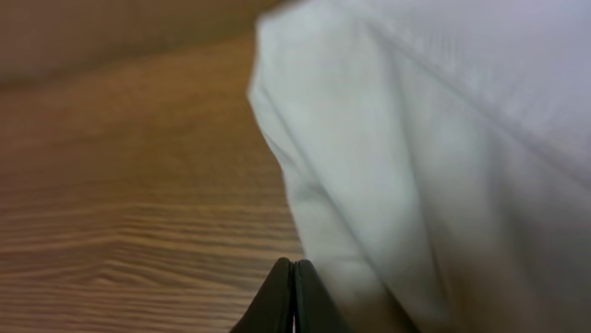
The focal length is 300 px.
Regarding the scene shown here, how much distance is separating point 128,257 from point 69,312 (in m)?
0.042

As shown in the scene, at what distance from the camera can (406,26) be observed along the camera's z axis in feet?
0.594

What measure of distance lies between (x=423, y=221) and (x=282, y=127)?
0.301 ft

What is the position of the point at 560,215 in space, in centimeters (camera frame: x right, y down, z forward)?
(10.7, 2.0, 11.9)

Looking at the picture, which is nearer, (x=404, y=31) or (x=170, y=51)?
(x=404, y=31)

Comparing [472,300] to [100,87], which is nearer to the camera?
[472,300]

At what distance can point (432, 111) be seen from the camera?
154 mm

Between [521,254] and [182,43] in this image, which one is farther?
[182,43]

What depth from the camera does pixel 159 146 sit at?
0.201 metres

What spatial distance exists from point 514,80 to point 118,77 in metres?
0.280

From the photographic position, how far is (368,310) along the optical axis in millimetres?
123

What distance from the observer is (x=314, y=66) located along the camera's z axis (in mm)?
189

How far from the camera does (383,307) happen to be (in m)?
0.122

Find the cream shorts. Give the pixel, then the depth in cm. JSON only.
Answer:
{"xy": [416, 139], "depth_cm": 15.0}

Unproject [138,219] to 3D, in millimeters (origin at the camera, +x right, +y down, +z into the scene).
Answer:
(-93, 33, 179)

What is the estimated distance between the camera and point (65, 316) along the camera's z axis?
16.3 centimetres

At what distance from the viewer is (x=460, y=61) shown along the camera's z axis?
16.2cm

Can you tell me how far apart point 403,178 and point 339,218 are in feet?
0.117
